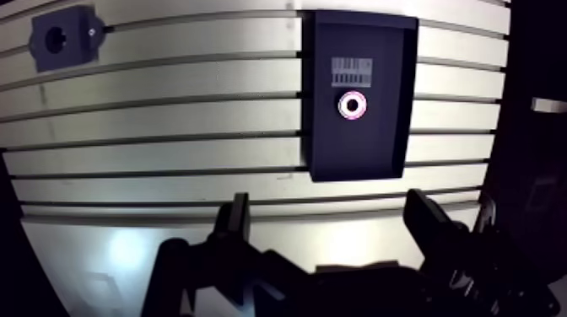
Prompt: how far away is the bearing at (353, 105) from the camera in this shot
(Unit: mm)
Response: I'd estimate 387 millimetres.

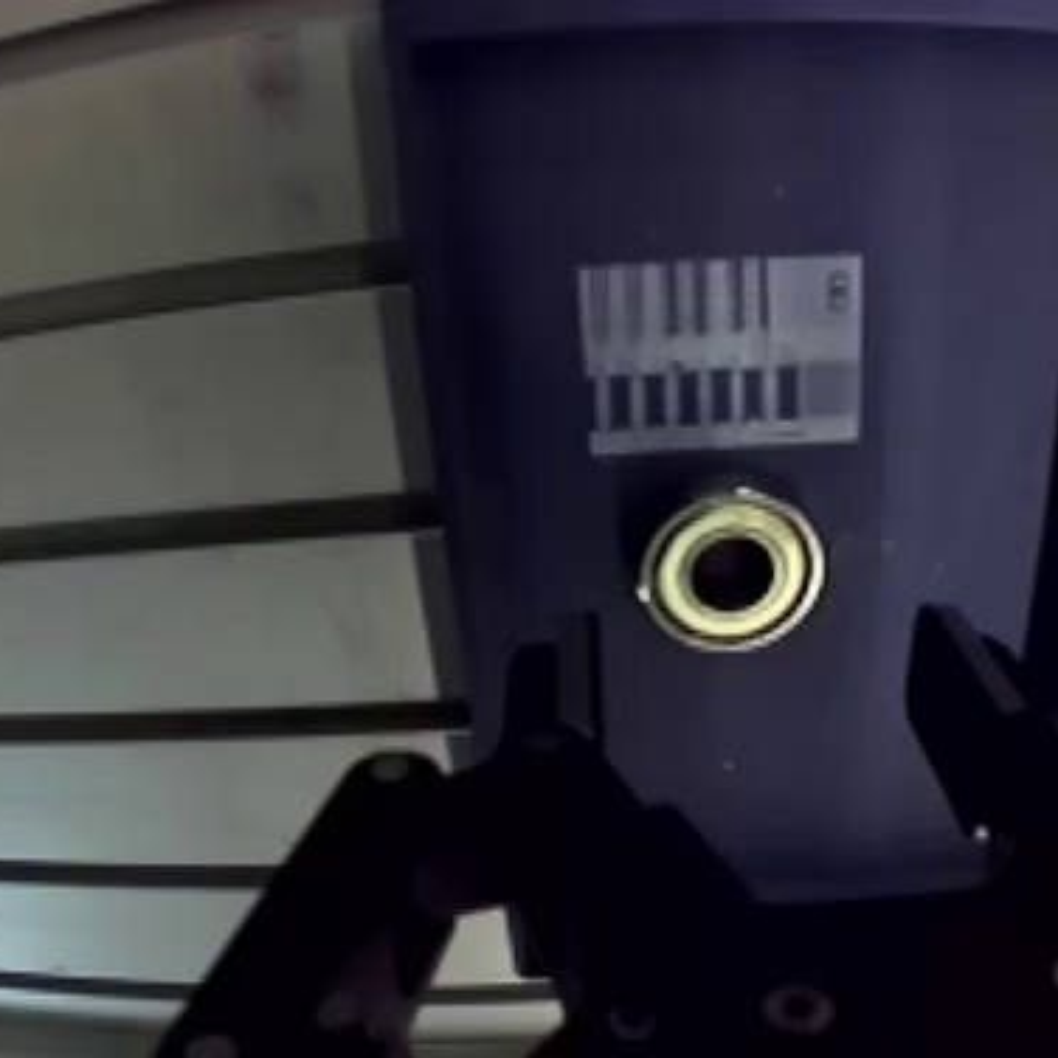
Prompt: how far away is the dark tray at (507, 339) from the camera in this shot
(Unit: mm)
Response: I'd estimate 187 millimetres.

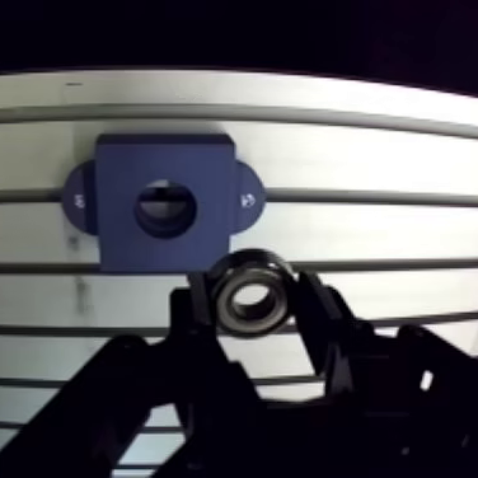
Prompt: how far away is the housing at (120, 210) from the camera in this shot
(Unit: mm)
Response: I'd estimate 266 millimetres.

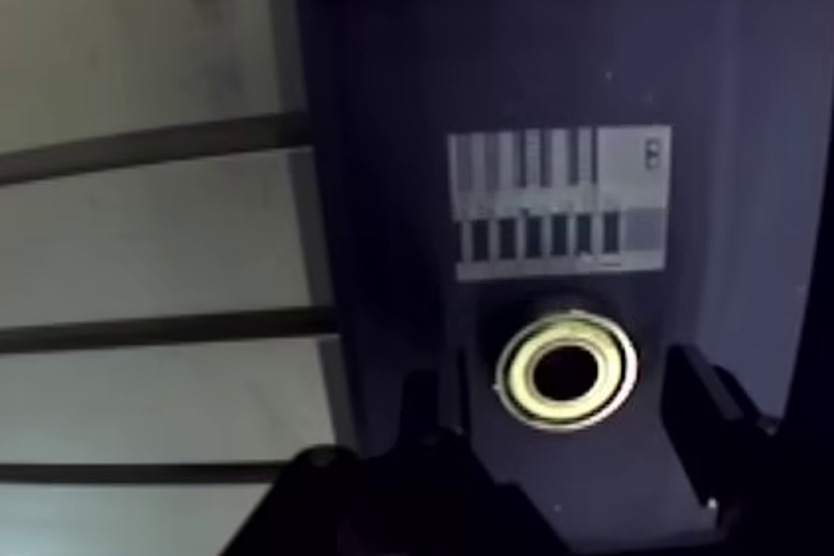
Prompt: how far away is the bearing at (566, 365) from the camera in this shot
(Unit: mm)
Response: I'd estimate 180 millimetres.

